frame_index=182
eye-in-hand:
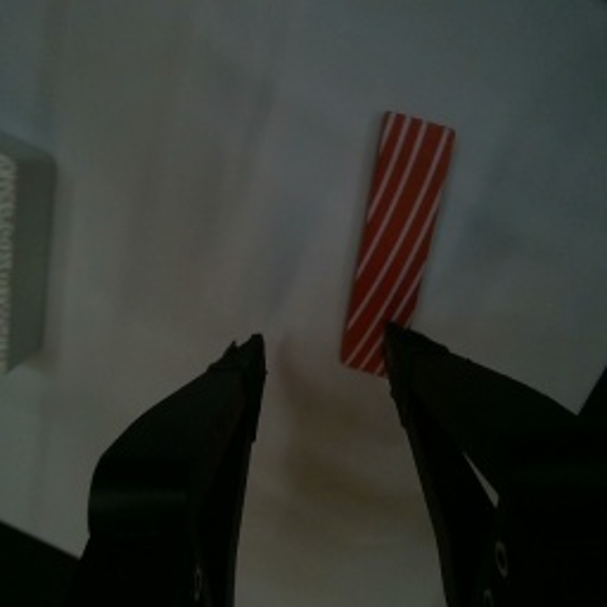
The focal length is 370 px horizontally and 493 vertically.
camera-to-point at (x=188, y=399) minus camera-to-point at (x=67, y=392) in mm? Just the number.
-85
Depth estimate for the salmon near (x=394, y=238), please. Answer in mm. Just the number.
144
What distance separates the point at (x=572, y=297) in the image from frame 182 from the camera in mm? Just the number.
144
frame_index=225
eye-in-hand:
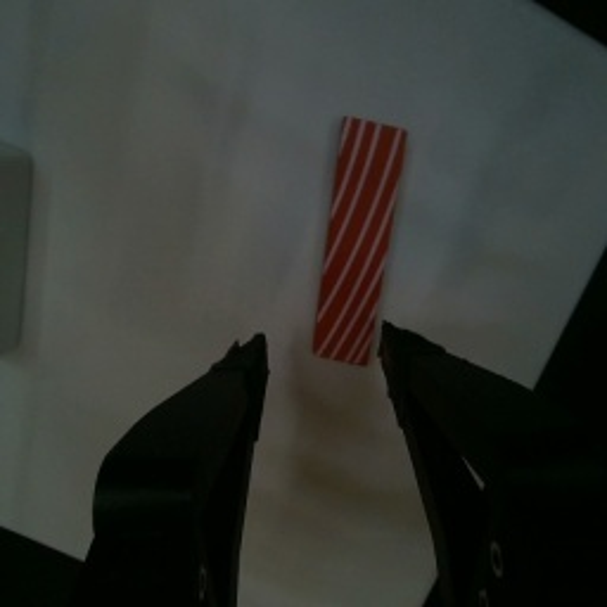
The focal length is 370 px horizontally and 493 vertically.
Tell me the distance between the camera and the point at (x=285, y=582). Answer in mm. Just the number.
198
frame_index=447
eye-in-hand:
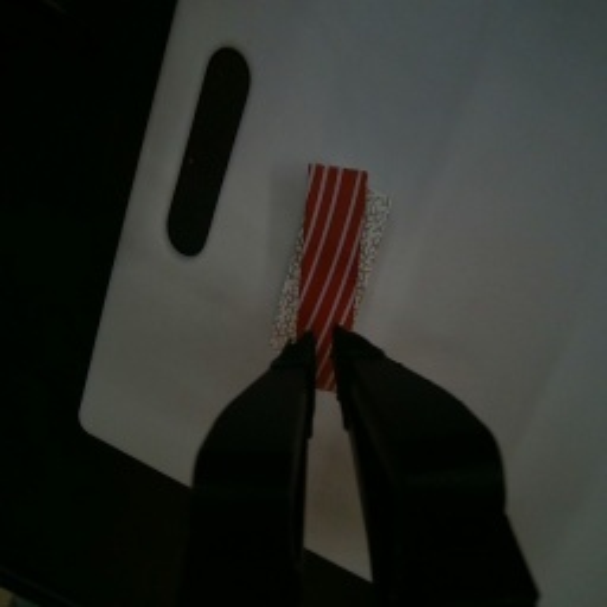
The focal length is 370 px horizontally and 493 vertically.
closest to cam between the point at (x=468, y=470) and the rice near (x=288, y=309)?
point at (x=468, y=470)
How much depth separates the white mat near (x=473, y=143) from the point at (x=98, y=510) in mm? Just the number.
46
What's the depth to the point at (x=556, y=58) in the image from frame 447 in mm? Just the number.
175
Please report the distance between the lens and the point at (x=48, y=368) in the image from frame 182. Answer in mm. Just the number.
177
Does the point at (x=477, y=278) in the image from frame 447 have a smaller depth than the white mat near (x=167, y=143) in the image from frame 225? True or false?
false
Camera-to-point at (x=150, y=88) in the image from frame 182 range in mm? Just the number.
144
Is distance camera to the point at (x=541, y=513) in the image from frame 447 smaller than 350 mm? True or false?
true
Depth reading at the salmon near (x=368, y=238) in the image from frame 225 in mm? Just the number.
154
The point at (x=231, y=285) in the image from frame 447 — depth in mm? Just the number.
201
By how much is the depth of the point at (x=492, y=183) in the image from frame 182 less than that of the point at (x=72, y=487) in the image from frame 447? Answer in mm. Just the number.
92
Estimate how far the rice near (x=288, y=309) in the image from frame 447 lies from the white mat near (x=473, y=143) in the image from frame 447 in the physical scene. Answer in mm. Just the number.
111
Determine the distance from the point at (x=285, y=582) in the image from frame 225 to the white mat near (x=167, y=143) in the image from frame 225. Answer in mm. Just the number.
174
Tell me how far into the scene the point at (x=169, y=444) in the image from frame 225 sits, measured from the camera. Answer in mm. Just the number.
78
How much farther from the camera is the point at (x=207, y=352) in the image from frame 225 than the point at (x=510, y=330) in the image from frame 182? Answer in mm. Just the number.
24
